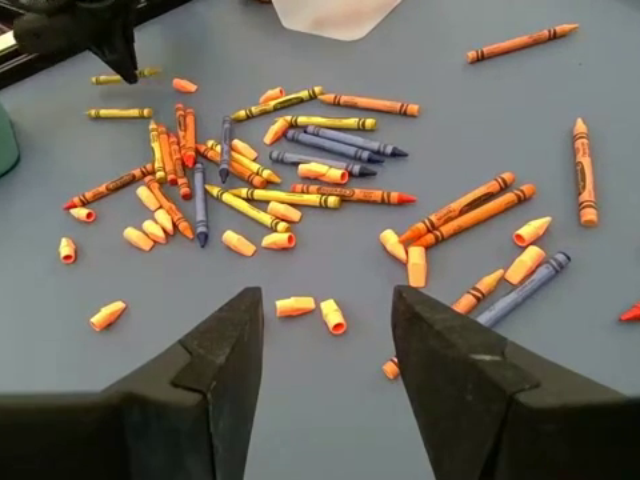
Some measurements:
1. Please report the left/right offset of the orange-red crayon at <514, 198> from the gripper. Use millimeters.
About 135 millimeters to the right, I think.
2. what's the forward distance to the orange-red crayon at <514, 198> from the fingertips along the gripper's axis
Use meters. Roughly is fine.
Approx. 0.18 meters.
